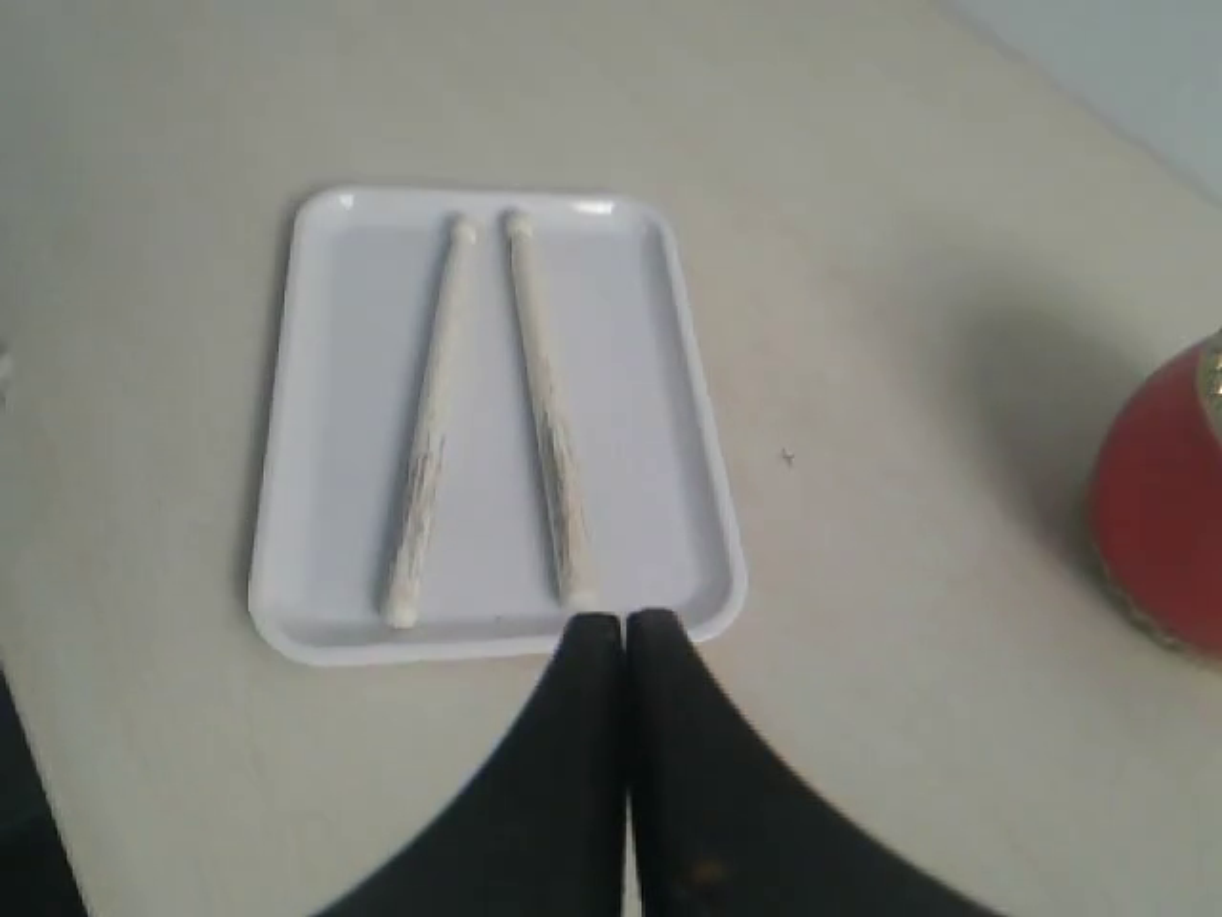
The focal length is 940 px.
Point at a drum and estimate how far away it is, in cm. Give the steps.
Pixel: (1167, 501)
Edges: (1154, 373), (1154, 637)
Size in the image = 637 - 373 = 264 px
True size: about 10.9 cm
Depth = focal length * true size / size in the image = 940 * 10.9 / 264 = 38.8 cm
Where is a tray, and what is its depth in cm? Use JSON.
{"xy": [705, 449], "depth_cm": 43.1}
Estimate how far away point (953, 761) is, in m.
0.36
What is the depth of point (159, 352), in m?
0.42
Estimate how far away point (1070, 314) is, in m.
0.53
